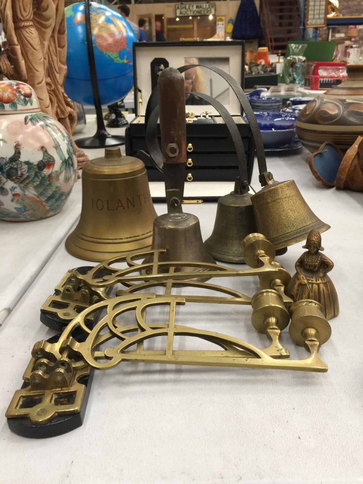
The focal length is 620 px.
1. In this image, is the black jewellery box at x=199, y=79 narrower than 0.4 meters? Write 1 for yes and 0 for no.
1
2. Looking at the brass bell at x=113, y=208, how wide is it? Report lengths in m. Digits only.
0.12
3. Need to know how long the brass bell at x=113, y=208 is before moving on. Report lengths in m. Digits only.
0.18
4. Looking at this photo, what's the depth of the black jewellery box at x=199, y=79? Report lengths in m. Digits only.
1.42
